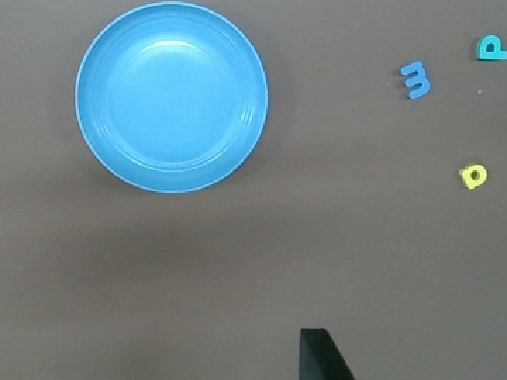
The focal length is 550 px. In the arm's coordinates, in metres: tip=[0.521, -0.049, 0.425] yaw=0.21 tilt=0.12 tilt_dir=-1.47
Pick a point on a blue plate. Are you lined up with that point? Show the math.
Blue plate: at (171, 99)
Spot straight below the gripper: (170, 111)
Gap right in the image ~ 0.001 m
Gap up in the image ~ 0.013 m
Image right, in the arm's axes = (cos(yaw), sin(yaw)) = (cos(0.21), sin(0.21)) = (0.978, 0.208)
Image up, in the arm's axes = (-sin(yaw), cos(yaw)) = (-0.208, 0.978)
Move = gap right * image right + gap up * image up = 0.001 * (0.978, 0.208) + 0.013 * (-0.208, 0.978) = (-0.002, 0.013) m
Goal = tip + move = (0.521, -0.049) + (-0.002, 0.013) = (0.519, -0.036) m
Length of the move = sqrt((-0.002)**2 + 0.013**2) = 0.013 m
Lined up (within 0.02 m)? 0.013 < 0.02, so yes
